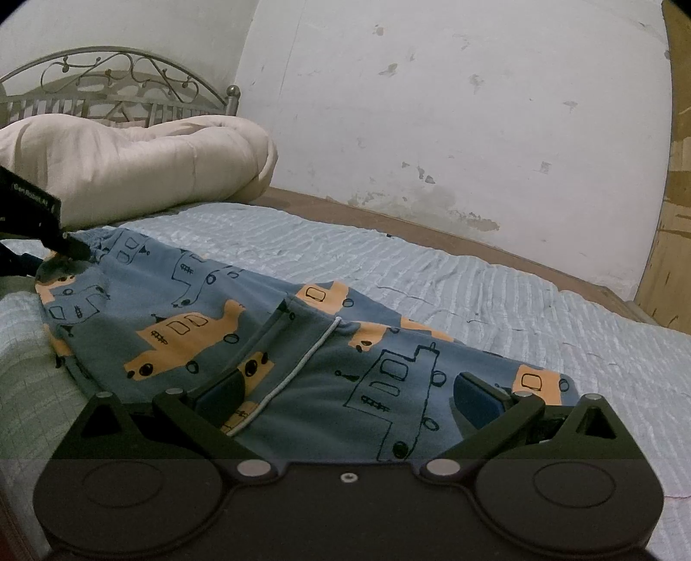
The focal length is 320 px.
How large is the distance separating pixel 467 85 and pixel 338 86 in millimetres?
629

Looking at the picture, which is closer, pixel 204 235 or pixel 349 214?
pixel 204 235

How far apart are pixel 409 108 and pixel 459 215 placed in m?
0.538

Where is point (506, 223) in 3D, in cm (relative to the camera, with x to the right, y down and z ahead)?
(66.9, -31.3, 123.6)

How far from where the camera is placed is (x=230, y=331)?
198 mm

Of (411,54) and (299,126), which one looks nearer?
(411,54)

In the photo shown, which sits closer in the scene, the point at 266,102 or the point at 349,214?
the point at 349,214

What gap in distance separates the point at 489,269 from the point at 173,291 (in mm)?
474

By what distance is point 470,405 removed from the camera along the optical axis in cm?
11.5

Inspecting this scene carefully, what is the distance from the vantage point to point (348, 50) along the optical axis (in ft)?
4.170

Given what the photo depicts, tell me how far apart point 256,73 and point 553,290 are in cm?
188.2

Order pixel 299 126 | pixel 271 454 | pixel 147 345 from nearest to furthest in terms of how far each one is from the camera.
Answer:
pixel 271 454
pixel 147 345
pixel 299 126

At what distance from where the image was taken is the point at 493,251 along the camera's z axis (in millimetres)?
1180

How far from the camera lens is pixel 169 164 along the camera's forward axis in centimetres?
49.7

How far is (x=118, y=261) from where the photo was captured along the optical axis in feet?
0.766

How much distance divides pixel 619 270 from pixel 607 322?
1056 mm

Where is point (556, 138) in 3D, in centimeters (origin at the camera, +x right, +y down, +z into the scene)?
(87.2, -66.9, 103.5)

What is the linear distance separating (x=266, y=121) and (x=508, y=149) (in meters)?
1.258

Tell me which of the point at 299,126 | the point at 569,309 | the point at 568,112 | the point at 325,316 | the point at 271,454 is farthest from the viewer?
the point at 299,126

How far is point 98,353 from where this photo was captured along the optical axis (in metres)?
0.130

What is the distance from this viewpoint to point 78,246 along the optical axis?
0.207m

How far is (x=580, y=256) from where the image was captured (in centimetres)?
112.5

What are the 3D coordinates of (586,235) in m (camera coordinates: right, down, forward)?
(1.012, -0.262, 1.089)
